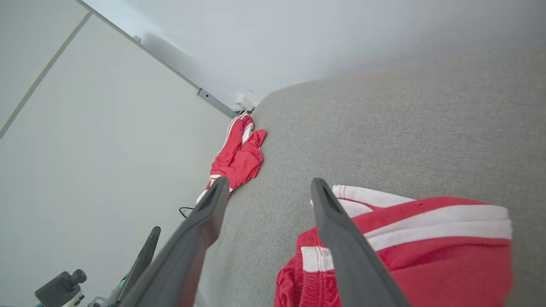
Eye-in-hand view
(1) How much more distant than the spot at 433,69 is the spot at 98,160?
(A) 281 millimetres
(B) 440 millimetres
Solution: B
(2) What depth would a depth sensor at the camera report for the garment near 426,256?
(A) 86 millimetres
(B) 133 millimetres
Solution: B
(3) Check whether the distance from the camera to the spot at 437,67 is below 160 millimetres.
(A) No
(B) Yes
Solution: A
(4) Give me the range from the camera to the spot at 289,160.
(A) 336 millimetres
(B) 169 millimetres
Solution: A
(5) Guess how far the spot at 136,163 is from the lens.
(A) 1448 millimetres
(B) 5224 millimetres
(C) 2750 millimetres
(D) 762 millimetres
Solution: D
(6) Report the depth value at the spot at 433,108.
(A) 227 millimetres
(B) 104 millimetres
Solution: A
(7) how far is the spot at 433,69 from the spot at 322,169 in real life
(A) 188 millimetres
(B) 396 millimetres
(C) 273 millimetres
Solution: A
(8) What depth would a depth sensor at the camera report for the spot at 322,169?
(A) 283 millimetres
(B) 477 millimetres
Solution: A
